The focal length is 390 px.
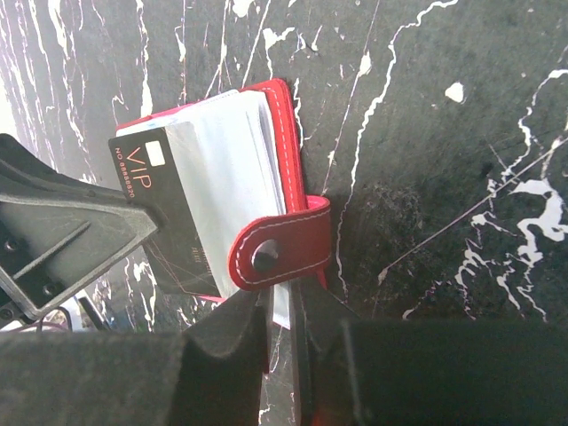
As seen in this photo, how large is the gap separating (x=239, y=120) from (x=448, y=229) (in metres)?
0.08

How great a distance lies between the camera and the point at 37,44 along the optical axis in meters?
0.32

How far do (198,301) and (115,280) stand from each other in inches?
7.11

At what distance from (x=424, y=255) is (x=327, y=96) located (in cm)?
5.7

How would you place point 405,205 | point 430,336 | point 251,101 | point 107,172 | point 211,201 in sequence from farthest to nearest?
point 107,172
point 211,201
point 251,101
point 405,205
point 430,336

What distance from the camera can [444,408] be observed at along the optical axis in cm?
2.9

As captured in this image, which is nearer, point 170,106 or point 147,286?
point 170,106

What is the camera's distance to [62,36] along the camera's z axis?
272 millimetres

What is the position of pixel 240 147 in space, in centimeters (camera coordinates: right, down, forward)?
(-1.6, -2.4, 14.4)

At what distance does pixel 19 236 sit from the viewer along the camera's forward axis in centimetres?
19.8

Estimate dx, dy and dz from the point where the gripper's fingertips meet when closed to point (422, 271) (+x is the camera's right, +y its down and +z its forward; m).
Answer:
(0.042, -0.003, -0.034)

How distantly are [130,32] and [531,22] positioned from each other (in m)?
0.19

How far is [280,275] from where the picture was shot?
0.11 meters

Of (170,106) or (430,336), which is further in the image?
(170,106)

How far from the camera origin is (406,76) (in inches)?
3.90

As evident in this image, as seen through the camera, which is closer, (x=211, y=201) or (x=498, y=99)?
(x=498, y=99)

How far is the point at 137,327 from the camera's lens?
1.254 ft

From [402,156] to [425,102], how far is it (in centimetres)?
1.6

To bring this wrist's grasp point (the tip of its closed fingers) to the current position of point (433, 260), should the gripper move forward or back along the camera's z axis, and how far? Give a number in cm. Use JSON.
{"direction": "back", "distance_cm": 3.8}

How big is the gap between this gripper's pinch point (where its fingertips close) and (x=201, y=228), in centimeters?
5.2

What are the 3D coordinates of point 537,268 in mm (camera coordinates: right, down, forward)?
(60, 13, 90)

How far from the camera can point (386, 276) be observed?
0.12 meters

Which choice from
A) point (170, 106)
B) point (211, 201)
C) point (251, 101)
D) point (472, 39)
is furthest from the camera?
point (170, 106)

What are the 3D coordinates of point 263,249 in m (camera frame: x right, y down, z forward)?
(-0.006, 0.010, 0.105)

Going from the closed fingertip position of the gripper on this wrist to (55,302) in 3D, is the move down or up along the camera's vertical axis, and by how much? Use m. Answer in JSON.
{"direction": "down", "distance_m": 0.025}

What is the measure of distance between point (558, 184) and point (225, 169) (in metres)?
0.11

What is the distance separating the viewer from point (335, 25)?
4.31 inches
